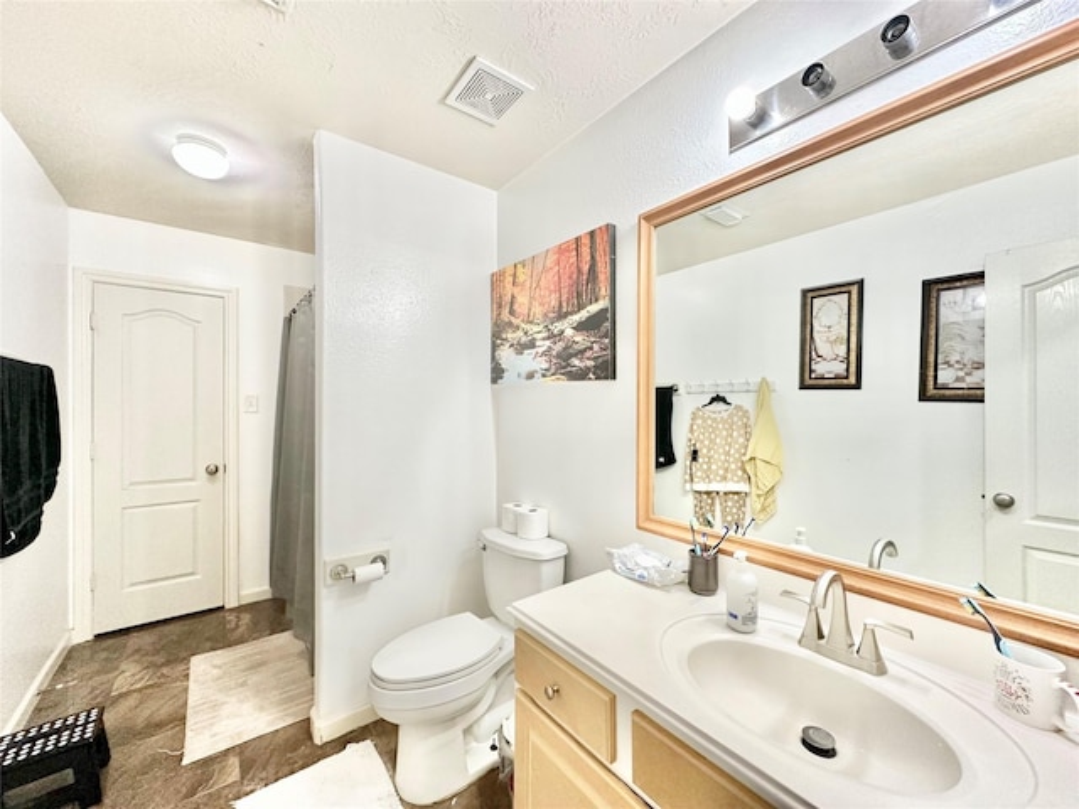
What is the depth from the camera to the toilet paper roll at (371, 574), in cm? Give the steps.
Opposite edges: (351, 576), (386, 568)
True span across the view ≈ 13.8 cm
Span in pixels = √((386 - 351)² + (576 - 568)²) = 36 px
Focal length ≈ 440 px
Distance = focal length × true span / span in pixels = 440 × 13.8 / 36 = 168.7 cm
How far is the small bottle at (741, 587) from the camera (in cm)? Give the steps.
Opposite edges: (741, 550), (741, 633)
True span across the view ≈ 18.5 cm
Span in pixels = 633 - 550 = 83 px
Distance = focal length × true span / span in pixels = 440 × 18.5 / 83 = 98.1 cm
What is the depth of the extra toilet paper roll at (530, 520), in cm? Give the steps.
Opposite edges: (532, 506), (532, 540)
True span across the view ≈ 13.5 cm
Span in pixels = 540 - 506 = 34 px
Distance = focal length × true span / span in pixels = 440 × 13.5 / 34 = 174.7 cm
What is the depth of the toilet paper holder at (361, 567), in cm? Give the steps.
Opposite edges: (324, 575), (389, 564)
True span across the view ≈ 25.4 cm
Span in pixels = √((389 - 324)² + (575 - 564)²) = 66 px
Distance = focal length × true span / span in pixels = 440 × 25.4 / 66 = 169.3 cm
